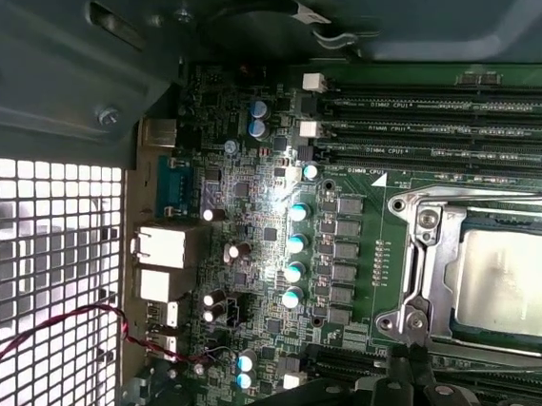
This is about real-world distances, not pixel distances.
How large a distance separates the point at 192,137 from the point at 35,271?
0.090 metres

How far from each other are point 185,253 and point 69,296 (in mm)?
48

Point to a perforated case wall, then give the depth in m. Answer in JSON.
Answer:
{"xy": [46, 267], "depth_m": 0.130}

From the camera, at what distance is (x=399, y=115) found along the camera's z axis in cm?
16.7

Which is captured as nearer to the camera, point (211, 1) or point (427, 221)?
point (211, 1)

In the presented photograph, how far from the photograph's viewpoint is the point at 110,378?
0.166m

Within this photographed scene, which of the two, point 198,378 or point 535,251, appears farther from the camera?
point 198,378

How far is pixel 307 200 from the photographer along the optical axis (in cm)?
18.0

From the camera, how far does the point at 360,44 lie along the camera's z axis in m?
0.163

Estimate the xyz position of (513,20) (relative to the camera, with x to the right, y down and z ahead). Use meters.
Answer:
(0.083, -0.062, 0.127)

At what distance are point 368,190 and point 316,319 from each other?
67 millimetres

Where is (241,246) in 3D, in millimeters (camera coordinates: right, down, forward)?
(-14, 21, 182)

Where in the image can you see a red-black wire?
[60,317]

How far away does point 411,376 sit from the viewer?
0.367 ft

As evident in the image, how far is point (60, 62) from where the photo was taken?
0.338 ft

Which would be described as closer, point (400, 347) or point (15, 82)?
point (15, 82)

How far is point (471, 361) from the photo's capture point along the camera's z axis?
6.35 inches

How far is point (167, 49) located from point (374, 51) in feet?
0.292

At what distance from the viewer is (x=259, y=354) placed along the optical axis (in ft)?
0.622

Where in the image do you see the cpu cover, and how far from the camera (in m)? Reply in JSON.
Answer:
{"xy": [438, 267], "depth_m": 0.159}
